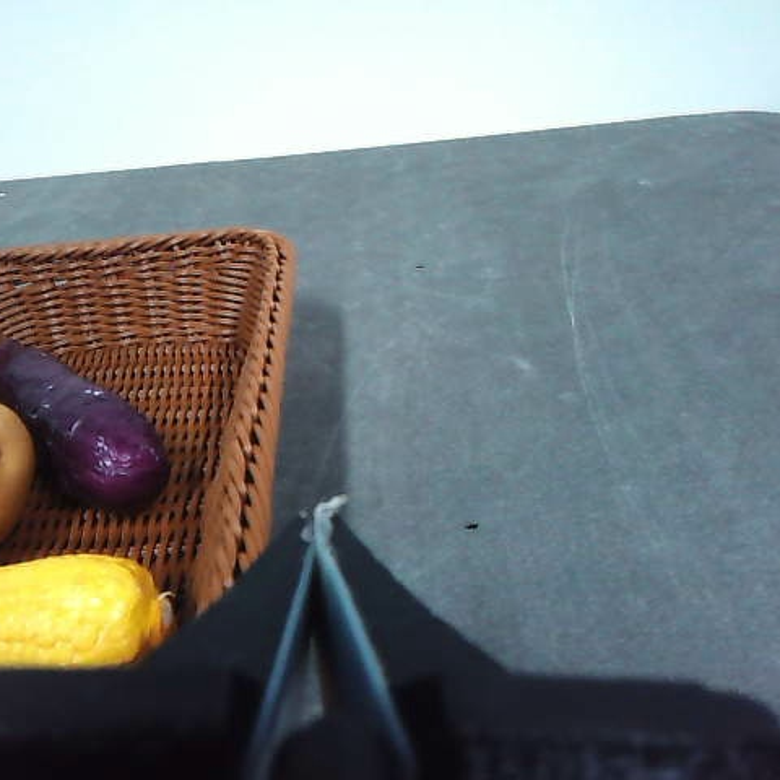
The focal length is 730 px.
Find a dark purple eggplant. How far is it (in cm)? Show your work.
Pixel: (101, 447)
Edges: (41, 455), (106, 389)
Apparent size = sqrt((106 - 41)**2 + (455 - 389)**2) = 93 px
Real size ~ 3.5 cm
Depth = focal length * real size / apparent size = 730 * 3.5 / 93 = 27.5 cm
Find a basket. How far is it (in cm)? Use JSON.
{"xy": [176, 320], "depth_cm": 40.3}
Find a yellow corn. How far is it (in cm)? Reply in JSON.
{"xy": [69, 610], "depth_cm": 20.5}
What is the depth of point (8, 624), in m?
0.203
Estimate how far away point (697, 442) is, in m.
0.316
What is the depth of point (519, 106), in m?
0.691
